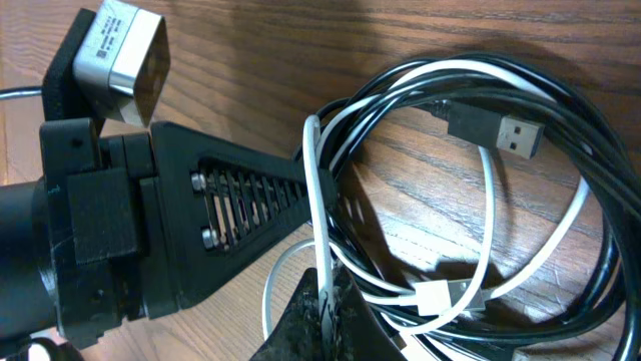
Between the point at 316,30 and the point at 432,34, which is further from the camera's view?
the point at 316,30

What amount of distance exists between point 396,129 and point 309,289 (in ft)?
0.328

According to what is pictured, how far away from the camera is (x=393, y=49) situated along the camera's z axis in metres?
0.152

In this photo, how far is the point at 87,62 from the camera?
13.0 cm

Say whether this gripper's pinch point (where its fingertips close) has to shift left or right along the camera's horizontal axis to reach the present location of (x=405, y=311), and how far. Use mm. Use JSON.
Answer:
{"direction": "right", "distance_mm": 41}

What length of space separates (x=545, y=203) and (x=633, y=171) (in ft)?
0.092

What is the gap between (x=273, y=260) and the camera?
0.212 meters

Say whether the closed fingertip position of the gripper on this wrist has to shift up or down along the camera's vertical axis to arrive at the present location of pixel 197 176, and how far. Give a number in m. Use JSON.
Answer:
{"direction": "up", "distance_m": 0.035}

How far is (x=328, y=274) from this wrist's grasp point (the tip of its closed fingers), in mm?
17

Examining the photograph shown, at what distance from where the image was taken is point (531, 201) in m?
0.124

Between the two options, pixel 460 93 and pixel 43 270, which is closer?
pixel 43 270

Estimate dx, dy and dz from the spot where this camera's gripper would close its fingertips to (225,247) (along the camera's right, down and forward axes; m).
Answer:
(-0.033, -0.010, 0.024)

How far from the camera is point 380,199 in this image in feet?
0.534

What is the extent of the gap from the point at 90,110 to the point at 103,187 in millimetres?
71

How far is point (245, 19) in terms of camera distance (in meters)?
0.207

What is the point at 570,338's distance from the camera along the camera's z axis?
4.75 inches

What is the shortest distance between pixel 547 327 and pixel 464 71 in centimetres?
10.1

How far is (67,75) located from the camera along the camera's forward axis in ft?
0.418

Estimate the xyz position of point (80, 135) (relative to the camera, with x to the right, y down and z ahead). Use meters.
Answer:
(-0.071, -0.013, 0.096)

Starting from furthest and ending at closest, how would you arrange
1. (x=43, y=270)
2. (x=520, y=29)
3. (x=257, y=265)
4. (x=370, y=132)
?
1. (x=257, y=265)
2. (x=370, y=132)
3. (x=520, y=29)
4. (x=43, y=270)

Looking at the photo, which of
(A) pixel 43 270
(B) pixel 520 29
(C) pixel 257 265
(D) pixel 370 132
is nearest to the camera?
(A) pixel 43 270

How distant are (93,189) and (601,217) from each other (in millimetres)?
167

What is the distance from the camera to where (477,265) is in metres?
0.138

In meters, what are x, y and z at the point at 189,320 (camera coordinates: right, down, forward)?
(-0.112, 0.124, 0.282)

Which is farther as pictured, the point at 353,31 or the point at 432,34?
the point at 353,31

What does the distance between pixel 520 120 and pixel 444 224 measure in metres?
0.055

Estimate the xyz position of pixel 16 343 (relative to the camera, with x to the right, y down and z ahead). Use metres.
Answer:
(-0.100, 0.055, 0.107)
